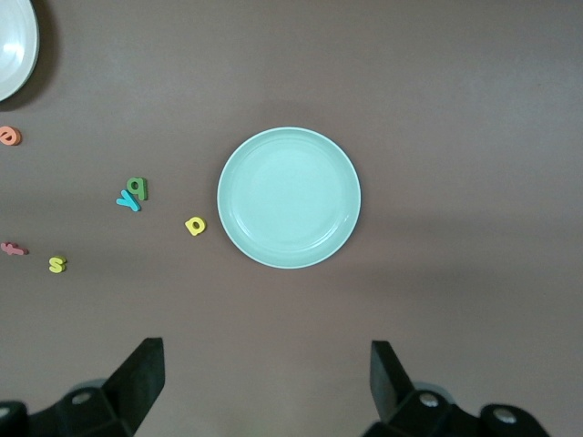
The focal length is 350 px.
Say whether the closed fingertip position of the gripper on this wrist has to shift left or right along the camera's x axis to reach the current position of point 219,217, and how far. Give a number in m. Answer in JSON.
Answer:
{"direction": "left", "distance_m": 0.098}

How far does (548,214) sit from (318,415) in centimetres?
48.5

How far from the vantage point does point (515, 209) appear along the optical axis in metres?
0.514

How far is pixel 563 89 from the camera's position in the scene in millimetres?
478

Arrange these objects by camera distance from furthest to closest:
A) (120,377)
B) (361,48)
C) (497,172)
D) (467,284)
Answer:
(467,284) > (497,172) > (361,48) > (120,377)

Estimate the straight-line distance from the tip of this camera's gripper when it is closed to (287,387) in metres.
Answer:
0.474

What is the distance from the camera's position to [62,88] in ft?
1.581

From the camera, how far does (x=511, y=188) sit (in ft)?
1.666

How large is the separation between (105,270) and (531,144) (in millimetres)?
656

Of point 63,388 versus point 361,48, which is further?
point 63,388

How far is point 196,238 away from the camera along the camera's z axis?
529mm

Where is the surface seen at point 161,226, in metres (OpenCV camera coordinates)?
(-0.197, 0.009, 0.525)

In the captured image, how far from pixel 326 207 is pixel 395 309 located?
19.9 cm

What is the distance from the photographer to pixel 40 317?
560 mm

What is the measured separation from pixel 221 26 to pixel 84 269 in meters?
0.410

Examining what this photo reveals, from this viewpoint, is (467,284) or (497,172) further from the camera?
(467,284)

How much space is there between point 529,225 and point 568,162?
4.01 inches

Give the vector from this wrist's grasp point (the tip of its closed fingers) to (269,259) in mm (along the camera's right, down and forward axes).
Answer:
(-25, -2, 353)

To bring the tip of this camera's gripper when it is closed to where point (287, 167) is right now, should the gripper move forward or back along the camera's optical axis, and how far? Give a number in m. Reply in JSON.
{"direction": "forward", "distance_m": 0.335}

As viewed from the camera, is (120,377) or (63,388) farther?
(63,388)

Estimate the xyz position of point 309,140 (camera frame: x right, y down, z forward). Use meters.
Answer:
(0.021, -0.108, 0.482)

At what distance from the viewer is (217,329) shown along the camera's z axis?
561 mm

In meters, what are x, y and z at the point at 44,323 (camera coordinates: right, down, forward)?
(-0.402, 0.167, 0.563)

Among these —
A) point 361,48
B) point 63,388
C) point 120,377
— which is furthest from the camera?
point 63,388

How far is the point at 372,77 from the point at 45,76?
447mm

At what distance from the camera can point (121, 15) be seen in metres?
0.461

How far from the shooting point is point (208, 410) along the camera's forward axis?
59.6cm
